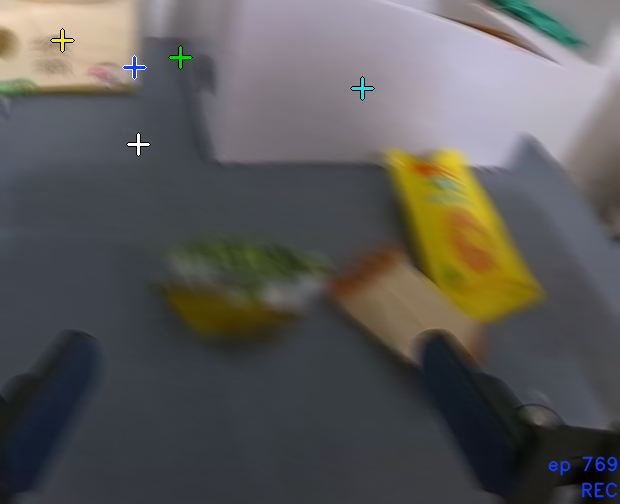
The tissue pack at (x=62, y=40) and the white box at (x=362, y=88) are 8 inches apart.
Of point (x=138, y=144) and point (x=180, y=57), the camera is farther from point (x=180, y=57).
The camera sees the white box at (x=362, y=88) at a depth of 8 inches.
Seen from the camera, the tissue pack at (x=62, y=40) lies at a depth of 8 inches.
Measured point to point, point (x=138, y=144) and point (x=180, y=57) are 6 inches apart.
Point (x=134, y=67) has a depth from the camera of 9 inches.
